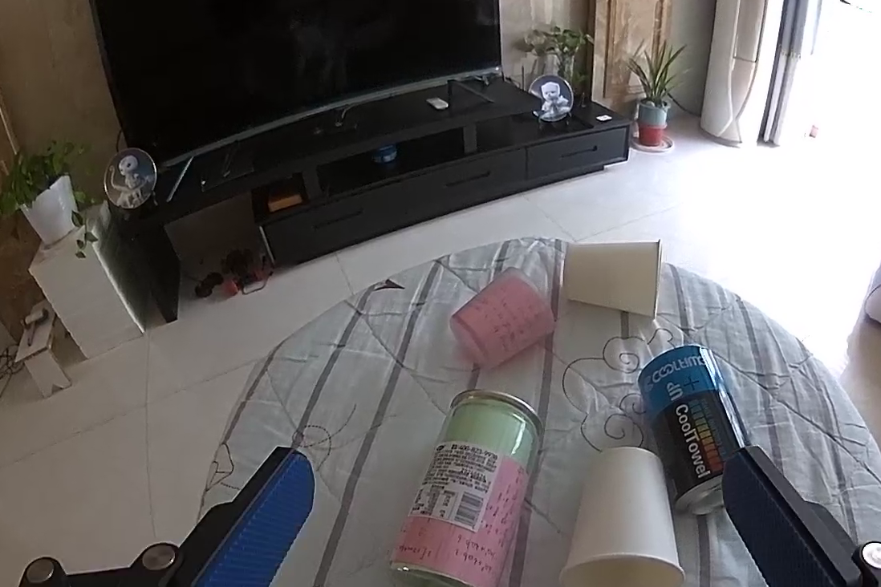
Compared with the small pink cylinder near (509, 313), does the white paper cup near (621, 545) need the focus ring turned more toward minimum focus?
yes
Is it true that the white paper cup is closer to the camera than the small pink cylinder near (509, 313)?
yes
